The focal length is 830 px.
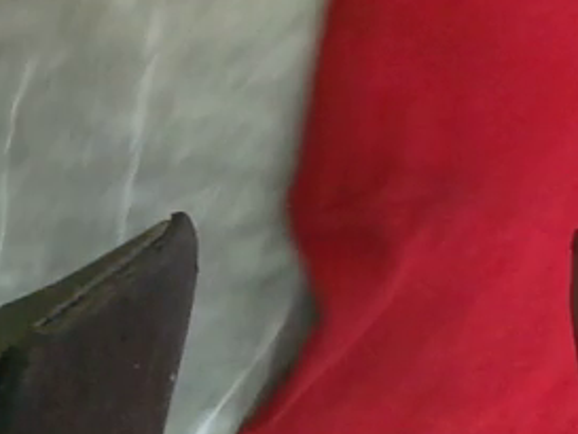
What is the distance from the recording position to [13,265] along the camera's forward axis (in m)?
0.17

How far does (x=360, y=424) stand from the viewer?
0.22 metres

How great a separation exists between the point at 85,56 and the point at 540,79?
108mm

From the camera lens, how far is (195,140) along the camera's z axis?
17.5 cm

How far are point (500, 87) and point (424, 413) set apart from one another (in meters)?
0.09

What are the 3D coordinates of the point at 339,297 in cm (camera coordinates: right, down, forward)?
(1.2, 1.9, 19.8)

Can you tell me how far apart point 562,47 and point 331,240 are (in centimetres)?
7.5

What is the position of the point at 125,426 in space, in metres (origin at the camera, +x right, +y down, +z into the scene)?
(-0.022, 0.029, 0.123)

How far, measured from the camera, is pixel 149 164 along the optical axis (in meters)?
0.17

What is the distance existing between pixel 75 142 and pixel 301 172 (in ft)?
0.16

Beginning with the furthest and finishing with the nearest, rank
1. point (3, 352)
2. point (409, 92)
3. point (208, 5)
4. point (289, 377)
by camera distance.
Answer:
point (289, 377) > point (409, 92) > point (208, 5) > point (3, 352)

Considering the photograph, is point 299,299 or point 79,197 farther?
point 299,299

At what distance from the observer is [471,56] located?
0.19 metres

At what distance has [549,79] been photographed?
0.656 feet

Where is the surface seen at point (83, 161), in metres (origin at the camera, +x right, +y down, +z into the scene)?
(-0.039, -0.011, 0.168)

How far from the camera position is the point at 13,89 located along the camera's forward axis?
0.16m

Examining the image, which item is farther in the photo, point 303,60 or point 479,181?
point 479,181

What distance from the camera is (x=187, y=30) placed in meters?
0.16

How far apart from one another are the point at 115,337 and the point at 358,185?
0.284 ft

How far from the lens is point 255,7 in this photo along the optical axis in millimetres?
167

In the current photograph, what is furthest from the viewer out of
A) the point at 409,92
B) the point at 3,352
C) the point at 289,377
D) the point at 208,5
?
the point at 289,377

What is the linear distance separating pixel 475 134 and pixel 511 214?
0.03 m
